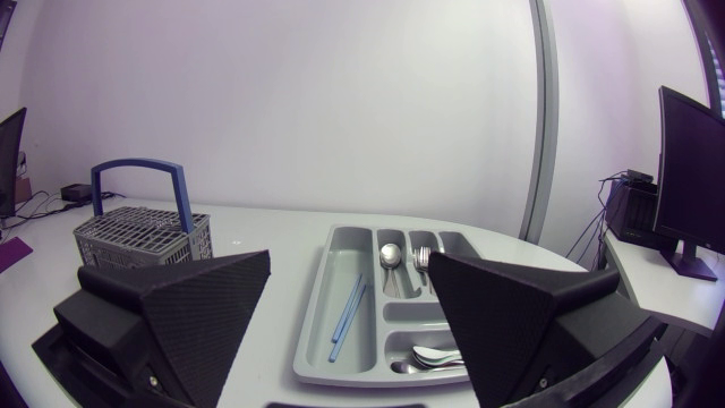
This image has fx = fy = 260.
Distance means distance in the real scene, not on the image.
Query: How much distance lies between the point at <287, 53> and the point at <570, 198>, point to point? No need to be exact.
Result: 1255 millimeters.
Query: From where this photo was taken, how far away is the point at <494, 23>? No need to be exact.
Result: 683 millimeters.
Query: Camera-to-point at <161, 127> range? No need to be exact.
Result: 729 millimeters.
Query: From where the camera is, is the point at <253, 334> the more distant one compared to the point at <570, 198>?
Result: No.
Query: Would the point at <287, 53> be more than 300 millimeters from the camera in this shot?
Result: Yes.
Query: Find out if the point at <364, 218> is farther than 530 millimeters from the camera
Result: Yes.
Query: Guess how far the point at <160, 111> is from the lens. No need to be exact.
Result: 716 millimeters.
